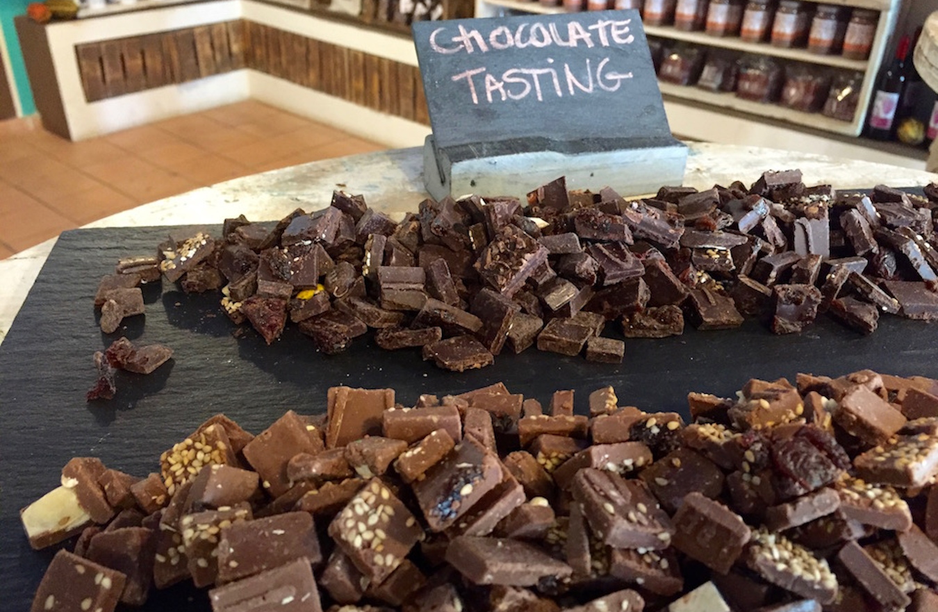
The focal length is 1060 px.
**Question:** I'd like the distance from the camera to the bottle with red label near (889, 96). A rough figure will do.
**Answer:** Roughly 2.45m from the viewpoint.

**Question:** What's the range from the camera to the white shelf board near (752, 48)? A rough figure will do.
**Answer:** Its depth is about 2.53m.

